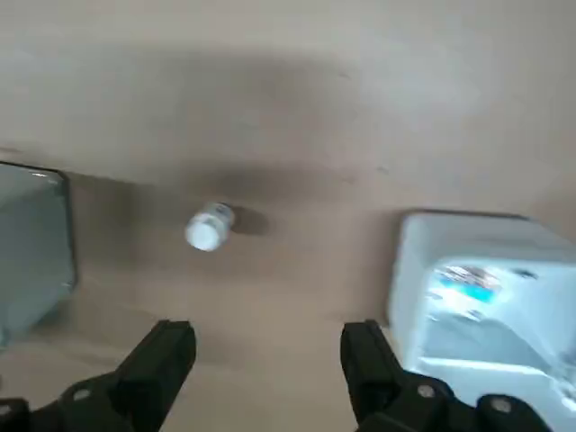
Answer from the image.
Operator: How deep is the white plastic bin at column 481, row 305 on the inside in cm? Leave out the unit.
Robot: 12.3
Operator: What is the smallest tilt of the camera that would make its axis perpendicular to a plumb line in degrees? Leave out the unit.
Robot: 68
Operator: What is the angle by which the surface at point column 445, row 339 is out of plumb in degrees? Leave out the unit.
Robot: 8
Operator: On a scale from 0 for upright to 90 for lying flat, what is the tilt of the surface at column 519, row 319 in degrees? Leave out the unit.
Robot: 1
